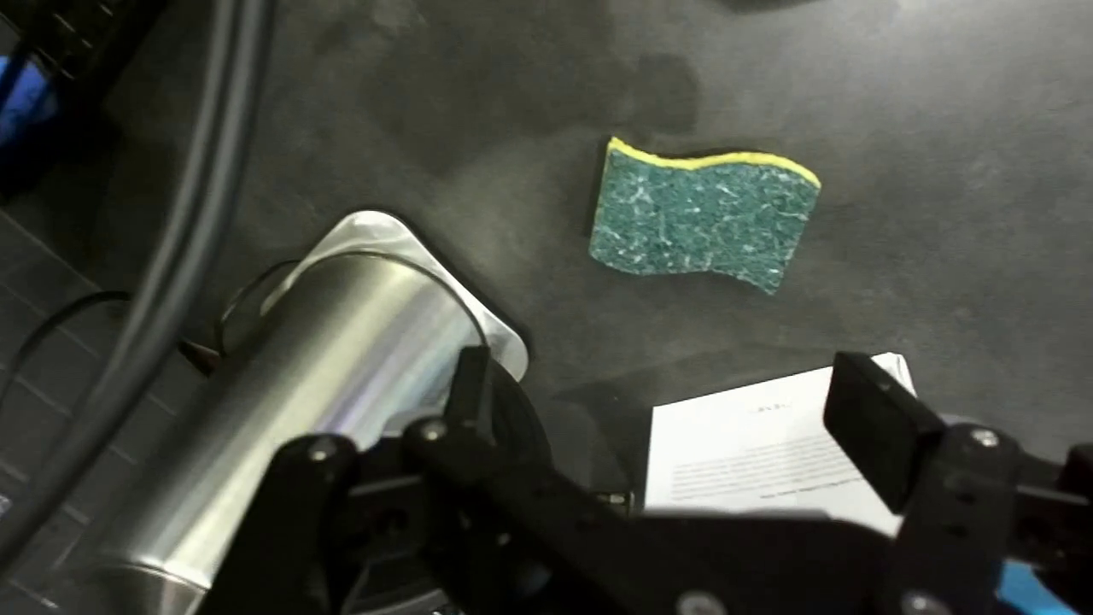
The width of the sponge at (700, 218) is 6.5 centimetres.
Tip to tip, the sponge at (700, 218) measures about 11.1 centimetres.
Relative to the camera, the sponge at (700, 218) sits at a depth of 34.0 centimetres.
